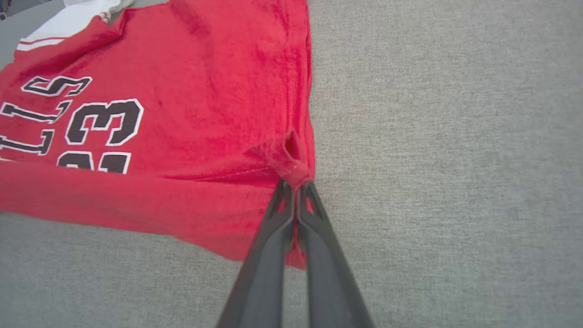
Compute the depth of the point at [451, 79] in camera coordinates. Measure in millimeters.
About 162 millimeters.

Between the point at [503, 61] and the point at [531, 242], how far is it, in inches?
Roughly 4.8 inches.

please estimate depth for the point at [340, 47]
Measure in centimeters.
About 18.6 centimeters.

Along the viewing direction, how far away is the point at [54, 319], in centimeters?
Depth: 16.8 centimeters.

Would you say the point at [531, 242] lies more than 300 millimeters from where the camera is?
No.

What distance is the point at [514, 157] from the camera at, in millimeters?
Around 139 millimeters.

